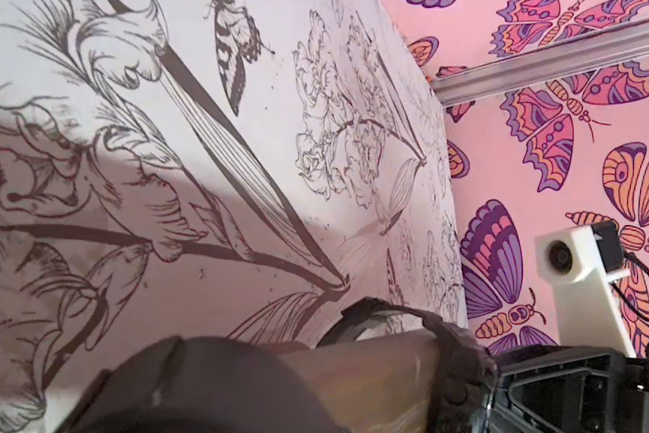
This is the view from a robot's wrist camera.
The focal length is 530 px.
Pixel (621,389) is 15.8 cm above the table.
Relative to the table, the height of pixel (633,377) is 16.6 cm.
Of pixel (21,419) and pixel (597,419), pixel (21,419) is lower.
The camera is 13.3 cm above the table.
